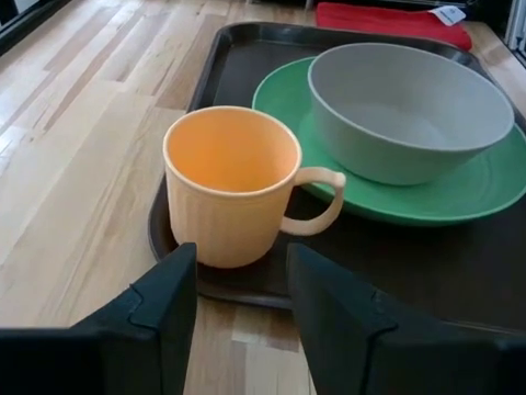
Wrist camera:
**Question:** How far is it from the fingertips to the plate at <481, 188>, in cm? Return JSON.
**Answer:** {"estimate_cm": 30.0}

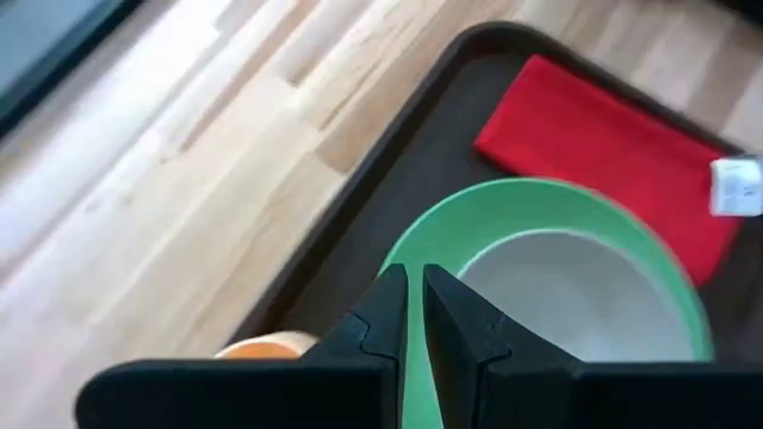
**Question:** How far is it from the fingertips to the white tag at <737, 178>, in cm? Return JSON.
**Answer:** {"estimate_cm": 36.9}

